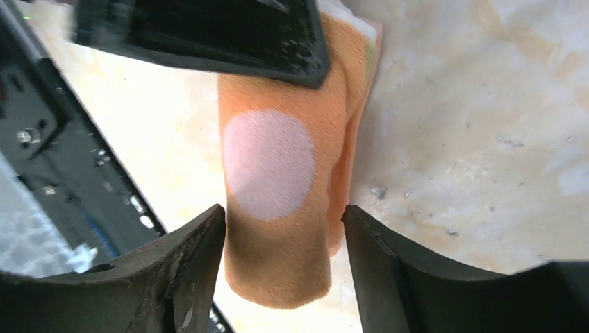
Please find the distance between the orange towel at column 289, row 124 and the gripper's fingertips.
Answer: 48 mm
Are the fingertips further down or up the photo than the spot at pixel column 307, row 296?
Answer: up
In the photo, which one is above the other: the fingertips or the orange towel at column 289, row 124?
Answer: the orange towel at column 289, row 124
